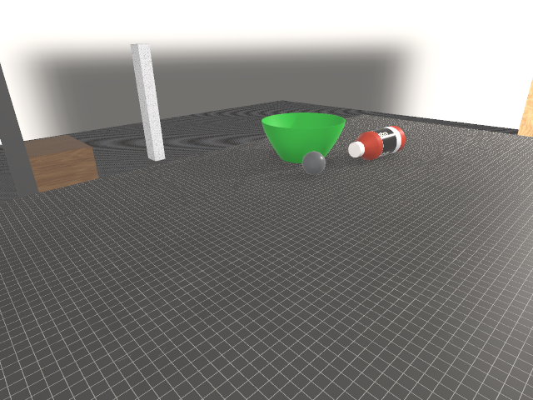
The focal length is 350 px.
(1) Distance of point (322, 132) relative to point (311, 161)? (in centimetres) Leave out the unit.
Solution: 7.1
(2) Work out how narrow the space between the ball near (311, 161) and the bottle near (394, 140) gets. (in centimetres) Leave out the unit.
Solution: 8.1
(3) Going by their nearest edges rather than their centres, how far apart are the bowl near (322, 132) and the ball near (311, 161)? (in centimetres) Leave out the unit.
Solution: 2.5
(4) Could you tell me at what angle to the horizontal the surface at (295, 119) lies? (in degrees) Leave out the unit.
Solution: 71
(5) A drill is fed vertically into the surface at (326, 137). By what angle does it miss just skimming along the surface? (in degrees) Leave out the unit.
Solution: 23
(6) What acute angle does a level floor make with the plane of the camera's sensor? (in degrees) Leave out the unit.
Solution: 67
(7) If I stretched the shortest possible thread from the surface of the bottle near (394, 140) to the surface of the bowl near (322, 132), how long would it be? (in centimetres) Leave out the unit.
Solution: 2.8
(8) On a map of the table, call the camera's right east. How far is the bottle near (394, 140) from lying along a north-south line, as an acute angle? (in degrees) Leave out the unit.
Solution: 52
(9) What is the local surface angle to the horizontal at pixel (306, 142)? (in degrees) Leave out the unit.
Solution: 65
